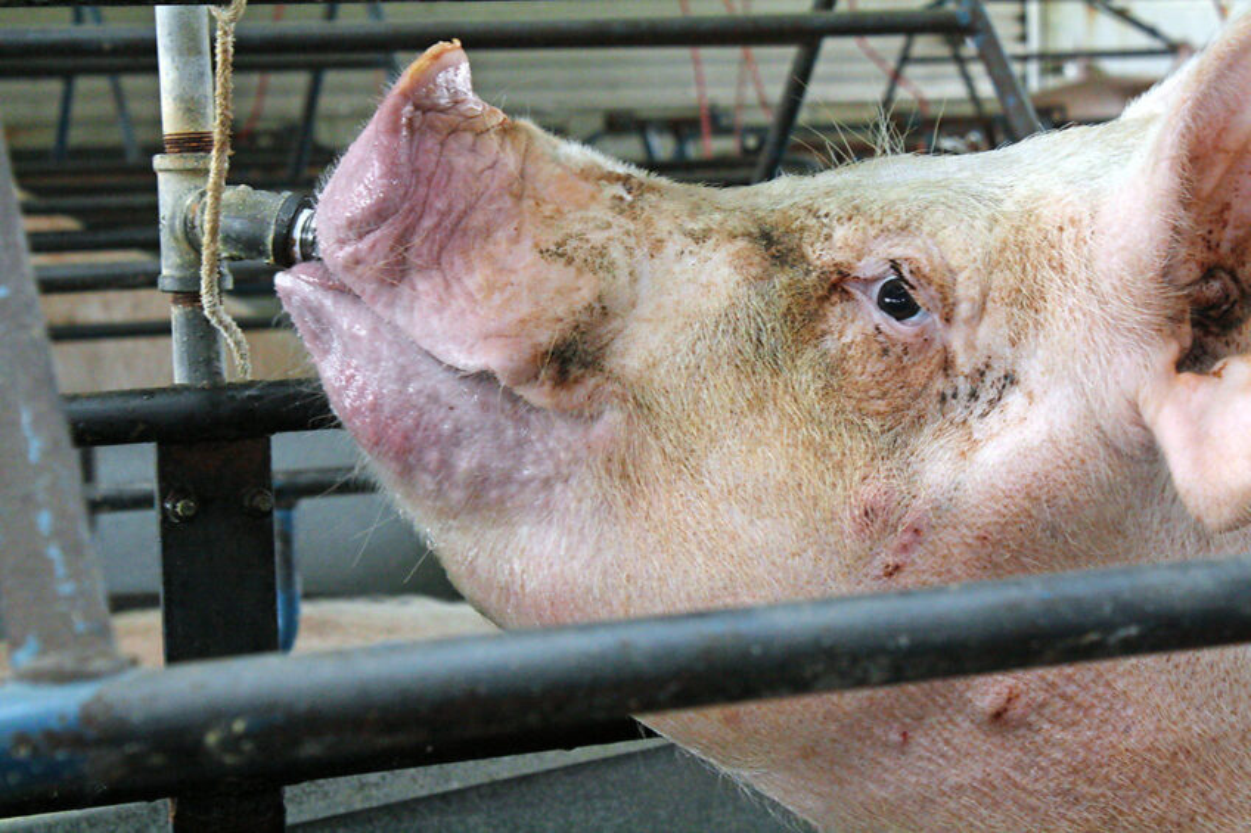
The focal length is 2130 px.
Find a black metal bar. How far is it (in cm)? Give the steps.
Position in the image: (219, 596)
Edge pixels: (213, 443), (227, 832)
Apparent span = √((227 − 213)² + (832 − 443)²) = 389 px
Real span ≈ 26.0 cm
Depth = focal length × real span ÷ apparent span = 2130 × 26.0 ÷ 389 = 142.4 cm
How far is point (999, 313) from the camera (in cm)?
134.5
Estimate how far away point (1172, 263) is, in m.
1.297
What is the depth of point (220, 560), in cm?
142.5
